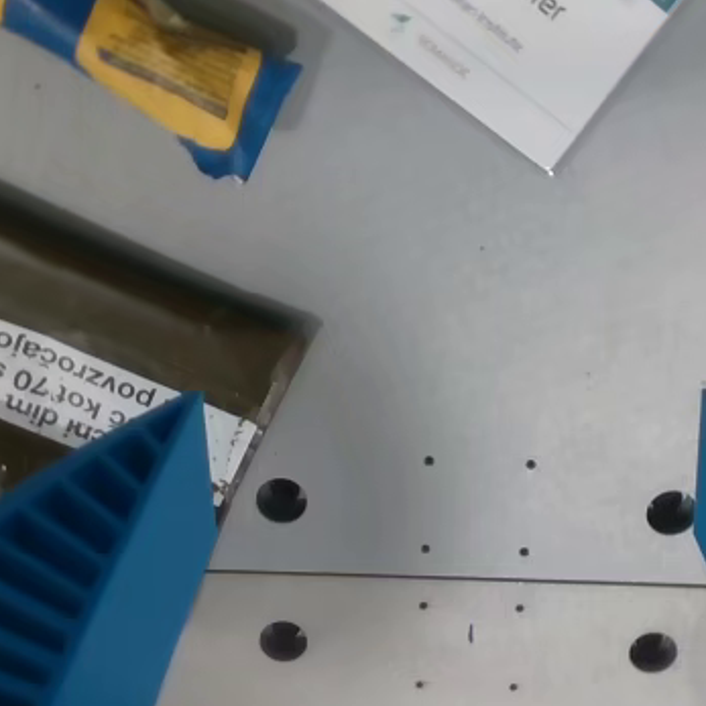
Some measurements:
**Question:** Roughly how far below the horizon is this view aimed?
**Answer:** Around 67°.

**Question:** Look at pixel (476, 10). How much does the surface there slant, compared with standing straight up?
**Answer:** Around 89°.

